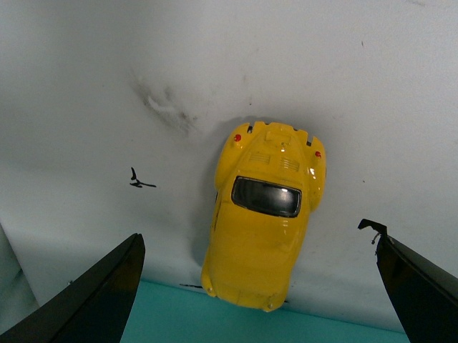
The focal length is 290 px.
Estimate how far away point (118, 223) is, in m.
0.169
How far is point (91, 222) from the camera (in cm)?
17.3
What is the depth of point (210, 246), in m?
0.124
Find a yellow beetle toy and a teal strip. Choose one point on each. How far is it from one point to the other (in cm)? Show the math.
Yellow beetle toy: at (265, 215), depth: about 10.7 cm
Teal strip: at (215, 325), depth: about 16.8 cm
Gap in the image plane: about 7.7 cm
Depth gap = 16.8 - 10.7 = 6.1 cm
Distance = sqrt(gap in the image plane^2 + depth gap^2) = sqrt(7.7^2 + 6.1^2) = 9.8 cm
